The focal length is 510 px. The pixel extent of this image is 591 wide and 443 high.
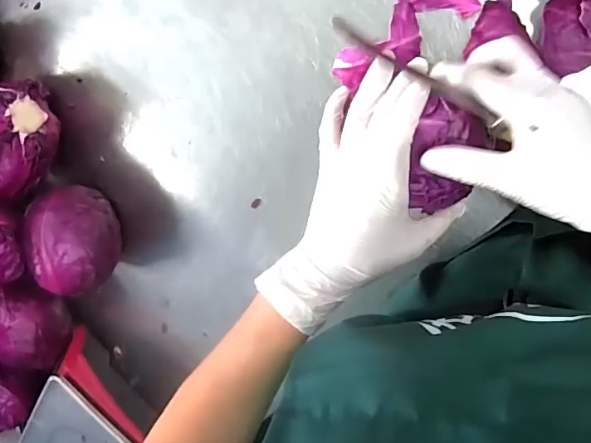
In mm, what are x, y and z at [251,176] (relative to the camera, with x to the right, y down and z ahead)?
(-41, -42, 476)

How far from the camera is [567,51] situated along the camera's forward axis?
1.151 feet

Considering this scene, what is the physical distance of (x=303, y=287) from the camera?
0.339 metres

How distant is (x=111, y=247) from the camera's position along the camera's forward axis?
49.1cm

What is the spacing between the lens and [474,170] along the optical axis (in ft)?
0.965

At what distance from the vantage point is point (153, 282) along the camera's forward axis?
550mm

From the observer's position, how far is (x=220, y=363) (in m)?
0.345

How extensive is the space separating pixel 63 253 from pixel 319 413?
0.317m

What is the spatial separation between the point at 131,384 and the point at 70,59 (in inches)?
14.55

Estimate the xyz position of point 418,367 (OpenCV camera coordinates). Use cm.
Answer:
(5.9, 7.1, 23.6)

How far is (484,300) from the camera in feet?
1.178

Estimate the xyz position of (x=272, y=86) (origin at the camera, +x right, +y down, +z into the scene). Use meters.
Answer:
(-0.021, -0.121, 0.447)

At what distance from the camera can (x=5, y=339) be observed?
49.1 centimetres

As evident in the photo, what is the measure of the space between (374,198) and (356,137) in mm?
43

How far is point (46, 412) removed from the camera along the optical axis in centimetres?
51.8

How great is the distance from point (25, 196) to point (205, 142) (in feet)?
0.660
